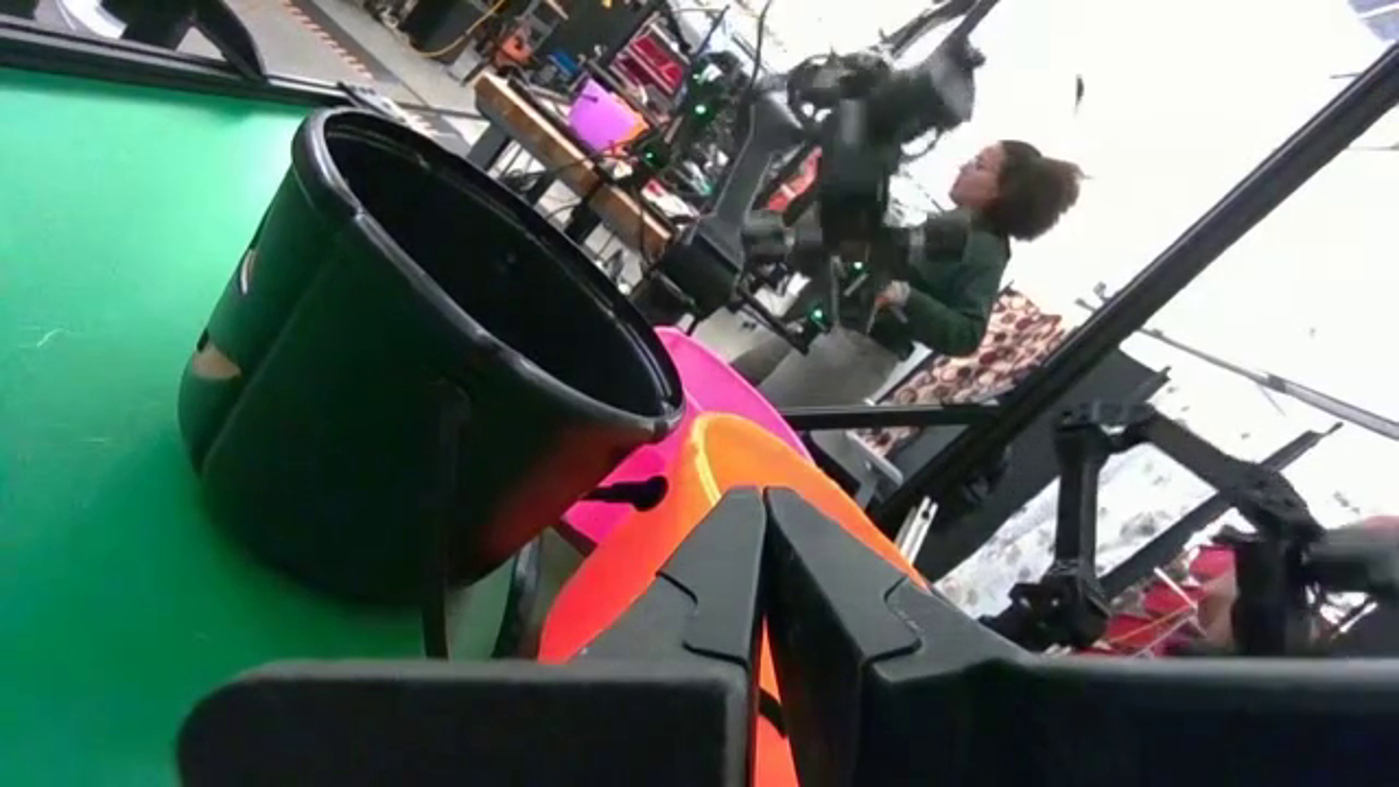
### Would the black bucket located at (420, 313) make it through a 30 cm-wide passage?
Yes.

